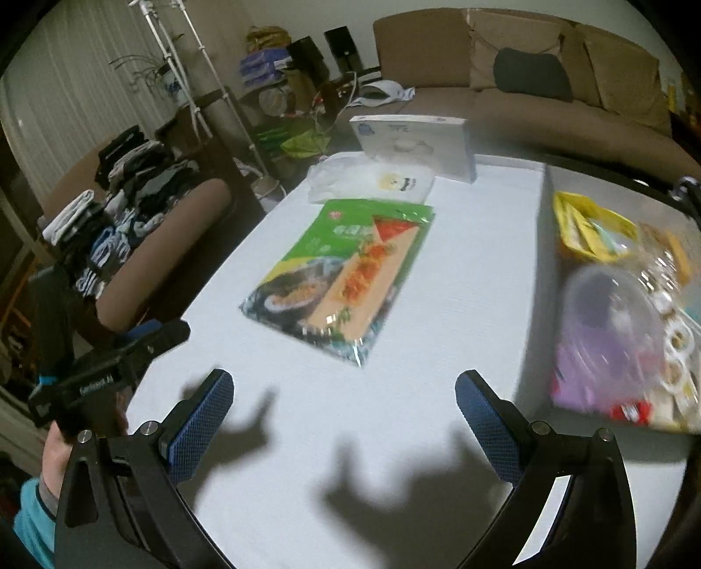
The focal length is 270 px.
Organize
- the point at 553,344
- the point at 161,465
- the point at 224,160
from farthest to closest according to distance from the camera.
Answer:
1. the point at 224,160
2. the point at 553,344
3. the point at 161,465

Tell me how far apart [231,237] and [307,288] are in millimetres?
759

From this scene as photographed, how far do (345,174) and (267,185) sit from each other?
0.89m

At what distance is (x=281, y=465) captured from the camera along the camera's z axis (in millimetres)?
238

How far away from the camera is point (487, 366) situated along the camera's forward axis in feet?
0.79

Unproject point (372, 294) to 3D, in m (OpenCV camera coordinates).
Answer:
(0.036, 0.005, 0.335)

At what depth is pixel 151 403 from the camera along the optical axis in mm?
344

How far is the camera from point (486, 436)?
0.252 feet

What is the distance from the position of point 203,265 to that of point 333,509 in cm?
94.0

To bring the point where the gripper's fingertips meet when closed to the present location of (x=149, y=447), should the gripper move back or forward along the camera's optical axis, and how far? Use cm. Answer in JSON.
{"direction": "back", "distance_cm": 7.4}

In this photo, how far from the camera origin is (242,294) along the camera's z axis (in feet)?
1.42

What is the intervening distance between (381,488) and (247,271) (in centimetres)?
40.9

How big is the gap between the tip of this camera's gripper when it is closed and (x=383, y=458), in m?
0.15

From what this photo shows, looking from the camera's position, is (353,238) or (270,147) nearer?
(353,238)

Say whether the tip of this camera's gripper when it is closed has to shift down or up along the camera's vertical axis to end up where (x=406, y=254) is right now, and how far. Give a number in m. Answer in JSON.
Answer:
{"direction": "up", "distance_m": 0.087}

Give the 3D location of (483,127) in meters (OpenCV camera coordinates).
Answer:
(0.504, -0.590, 0.749)

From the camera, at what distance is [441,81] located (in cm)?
104.4

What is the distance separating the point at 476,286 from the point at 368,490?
25.9 cm

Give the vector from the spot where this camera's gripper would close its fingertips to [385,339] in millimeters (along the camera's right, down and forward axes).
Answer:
(46, 19, 172)

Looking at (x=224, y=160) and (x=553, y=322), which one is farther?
(x=224, y=160)

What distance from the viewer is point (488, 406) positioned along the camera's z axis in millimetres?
79

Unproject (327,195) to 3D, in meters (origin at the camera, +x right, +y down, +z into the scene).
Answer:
(-0.033, -0.192, 0.523)

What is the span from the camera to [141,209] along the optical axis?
0.79 meters

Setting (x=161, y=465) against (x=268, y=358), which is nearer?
(x=161, y=465)

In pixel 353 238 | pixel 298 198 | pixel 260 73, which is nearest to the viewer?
pixel 353 238

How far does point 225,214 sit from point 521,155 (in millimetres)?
1141

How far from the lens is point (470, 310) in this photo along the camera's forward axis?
0.29 metres
